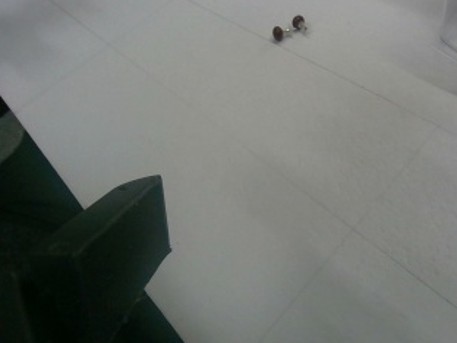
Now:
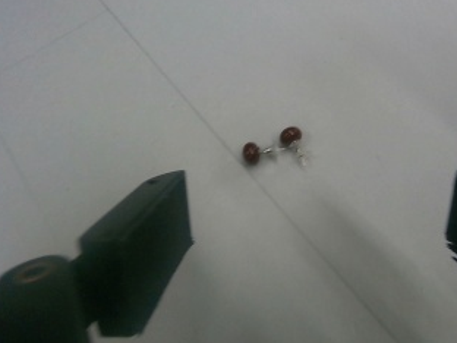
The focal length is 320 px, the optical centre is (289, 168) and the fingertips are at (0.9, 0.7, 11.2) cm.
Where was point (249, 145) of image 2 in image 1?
[276, 28]
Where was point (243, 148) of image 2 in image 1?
[273, 30]
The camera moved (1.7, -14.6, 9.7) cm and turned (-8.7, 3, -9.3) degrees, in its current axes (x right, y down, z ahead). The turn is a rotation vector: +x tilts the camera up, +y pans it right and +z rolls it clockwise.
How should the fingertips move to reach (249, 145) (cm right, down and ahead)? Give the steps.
In image 1: (276, 28)
Lens distortion: small
With the camera's turn undone = (276, 28) rotated by (8.7, -3, 9.3) degrees = (286, -36)
Parallax in y = -36 - 145 = -181 px
Pixels from centre = -36 - 168 = -204 px
Depth = (focal length * move down - pixels from centre * move ahead) / parallax = (320 * (-14.6) - (-204) * 9.7) / (-181) = (-4672 - (-1978.8)) / (-181) = -2693.2 / (-181) = 14.9 cm
Right of the camera = (x - centre x) * depth / focal length = (249 - 289) * 14.9 / 320 = -1.9 cm
Down from the camera = (y - centre y) * depth / focal length = (145 - 168) * 14.9 / 320 = -1.1 cm
From the fingertips = (right, down, depth) - fingertips = (-1.9, -1.1, 14.9) - (0.9, 0.7, 11.2) = (-2.8, -1.8, 3.7) cm
Is that point where the fingertips would close? no
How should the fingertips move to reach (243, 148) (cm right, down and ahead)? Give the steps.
In image 1: (273, 30)
Lens distortion: small
With the camera's turn undone = (273, 30) rotated by (8.7, -3, 9.3) degrees = (283, -35)
Parallax in y = -35 - 148 = -183 px
Pixels from centre = -35 - 168 = -203 px
Depth = (focal length * move down - pixels from centre * move ahead) / parallax = (320 * (-14.6) - (-203) * 9.7) / (-183) = (-4672 - (-1969.1)) / (-183) = -2702.9 / (-183) = 14.8 cm
Right of the camera = (x - centre x) * depth / focal length = (243 - 289) * 14.8 / 320 = -2.1 cm
Down from the camera = (y - centre y) * depth / focal length = (148 - 168) * 14.8 / 320 = -0.9 cm
From the fingertips = (right, down, depth) - fingertips = (-2.1, -0.9, 14.8) - (0.9, 0.7, 11.2) = (-3.0, -1.6, 3.6) cm
Is that point where the fingertips would close? no
